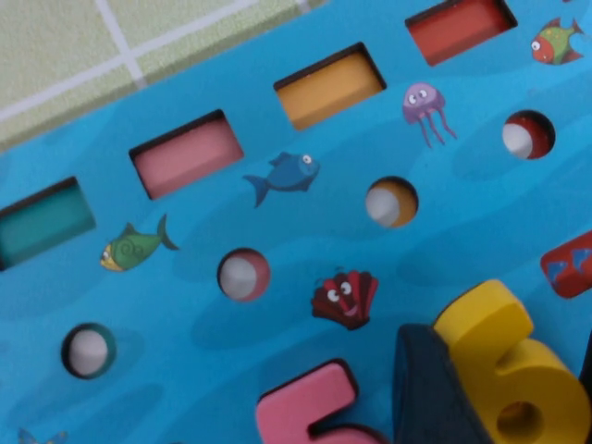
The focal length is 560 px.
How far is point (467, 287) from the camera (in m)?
0.129
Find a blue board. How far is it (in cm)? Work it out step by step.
Location: (200, 353)
Endpoints: (296, 20), (296, 376)
Apparent span = 376 - 20 = 356 px
Actual span ≈ 8.7 cm
Depth = focal length * actual span / apparent span = 560 * 8.7 / 356 = 13.7 cm
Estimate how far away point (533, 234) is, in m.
0.131
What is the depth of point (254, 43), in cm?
14.1
